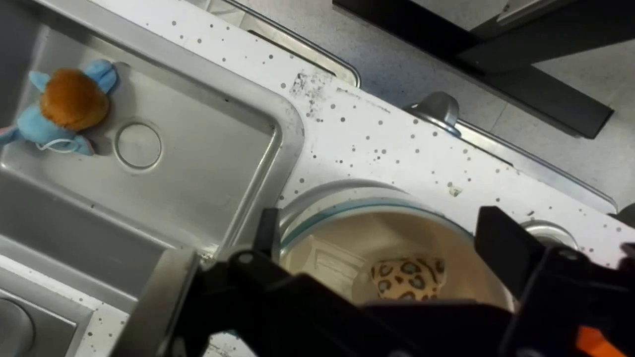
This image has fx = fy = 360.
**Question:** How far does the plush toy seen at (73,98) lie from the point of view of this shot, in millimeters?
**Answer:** 255

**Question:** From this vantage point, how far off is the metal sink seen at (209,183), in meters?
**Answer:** 0.298

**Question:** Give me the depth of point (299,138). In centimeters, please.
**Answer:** 22.7

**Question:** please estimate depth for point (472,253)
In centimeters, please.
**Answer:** 17.1

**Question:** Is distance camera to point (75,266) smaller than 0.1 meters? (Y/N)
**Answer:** N

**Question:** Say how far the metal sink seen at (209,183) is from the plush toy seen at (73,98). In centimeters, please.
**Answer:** 11.0

